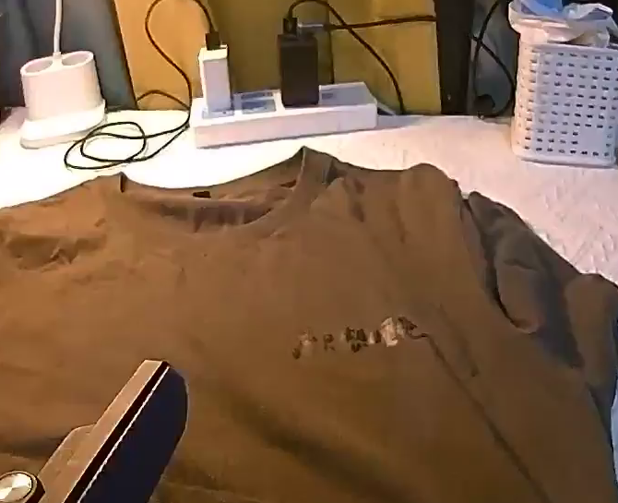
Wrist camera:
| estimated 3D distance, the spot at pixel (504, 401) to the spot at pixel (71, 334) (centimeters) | 26.5 |
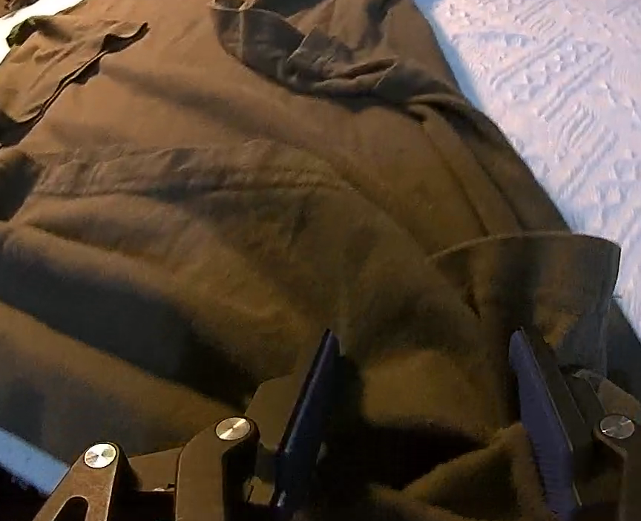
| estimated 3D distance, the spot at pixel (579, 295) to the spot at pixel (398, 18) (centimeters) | 19.1 |
